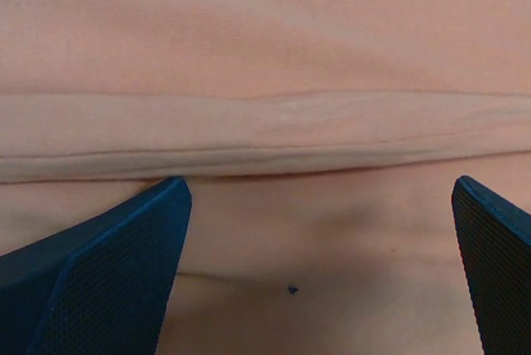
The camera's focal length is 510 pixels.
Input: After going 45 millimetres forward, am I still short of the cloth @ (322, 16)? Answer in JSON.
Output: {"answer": true}
